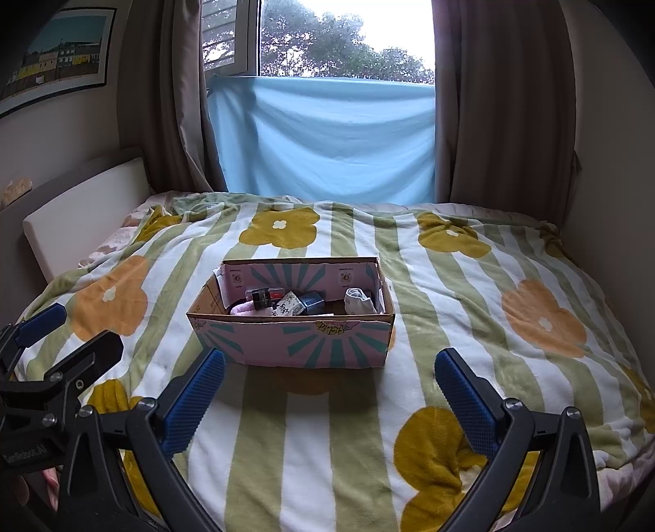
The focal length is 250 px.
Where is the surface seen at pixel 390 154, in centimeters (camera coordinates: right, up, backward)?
(29.6, 59.4, -105.7)

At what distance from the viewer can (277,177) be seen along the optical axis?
117.4 cm

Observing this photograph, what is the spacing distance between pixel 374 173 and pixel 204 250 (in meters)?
0.86

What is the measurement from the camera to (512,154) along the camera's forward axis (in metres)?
0.79

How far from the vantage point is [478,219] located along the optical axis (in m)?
0.82

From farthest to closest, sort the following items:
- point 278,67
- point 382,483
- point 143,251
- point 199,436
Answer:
point 278,67, point 143,251, point 199,436, point 382,483

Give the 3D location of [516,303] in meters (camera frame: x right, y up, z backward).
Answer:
(0.453, -0.056, -0.478)

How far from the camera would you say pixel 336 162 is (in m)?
1.11

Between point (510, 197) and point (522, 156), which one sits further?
point (510, 197)

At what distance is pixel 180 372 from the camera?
0.37m

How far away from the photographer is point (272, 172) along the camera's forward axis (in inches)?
45.70

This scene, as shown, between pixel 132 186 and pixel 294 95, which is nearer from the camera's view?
pixel 132 186

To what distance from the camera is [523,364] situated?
0.33 meters

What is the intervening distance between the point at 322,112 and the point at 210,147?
22.06 inches

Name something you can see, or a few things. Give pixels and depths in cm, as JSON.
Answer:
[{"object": "blanket", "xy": [470, 294], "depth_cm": 50.3}, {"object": "box", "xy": [293, 341], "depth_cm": 35.8}]

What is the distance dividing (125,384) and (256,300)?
0.32 m

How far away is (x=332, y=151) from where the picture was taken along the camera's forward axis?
108.2 centimetres

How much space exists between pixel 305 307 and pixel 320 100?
996 millimetres
